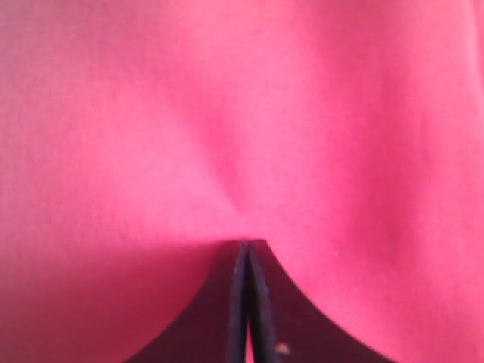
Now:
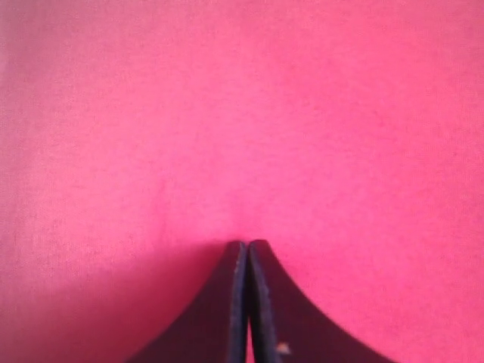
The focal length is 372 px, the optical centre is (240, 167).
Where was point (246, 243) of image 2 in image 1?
moved
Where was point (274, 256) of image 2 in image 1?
on the gripper
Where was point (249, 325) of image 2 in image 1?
on the gripper
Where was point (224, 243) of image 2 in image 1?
moved
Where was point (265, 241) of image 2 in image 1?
moved
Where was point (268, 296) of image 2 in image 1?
on the gripper
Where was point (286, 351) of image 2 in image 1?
on the gripper
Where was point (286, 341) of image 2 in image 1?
on the gripper
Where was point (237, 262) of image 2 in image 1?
on the gripper
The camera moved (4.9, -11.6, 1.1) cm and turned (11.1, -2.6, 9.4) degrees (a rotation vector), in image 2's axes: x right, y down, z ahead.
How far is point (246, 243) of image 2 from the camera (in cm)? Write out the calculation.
In image 1: it moved, so can't triangulate
Depth by eye ≈ 11.4 cm
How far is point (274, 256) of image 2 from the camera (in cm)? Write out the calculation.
In image 1: it moves with the camera, so can't triangulate
Depth by eye ≈ 10.3 cm
